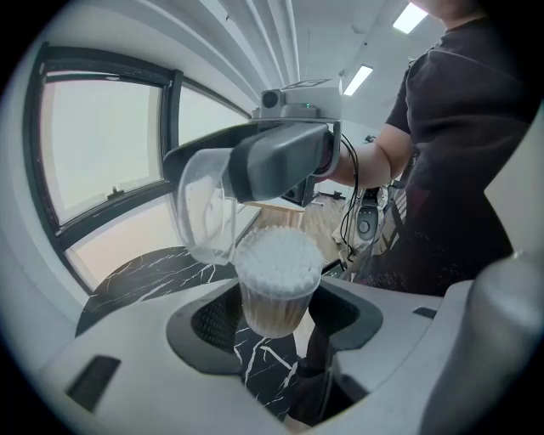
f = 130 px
Relative to the camera, the cotton swab container at (274, 293) sits at a depth of 6.9 centimeters.
Between the cotton swab container at (274, 293) and the point at (239, 121), the distance is 218.7 centimeters.
For the point at (264, 267) versus the point at (303, 104), the deeper object is the point at (303, 104).
In this photo, of the point at (327, 146) and the point at (239, 121), the one closer to the camera is the point at (327, 146).
The point at (175, 298) is at a depth of 6.2 centimeters.
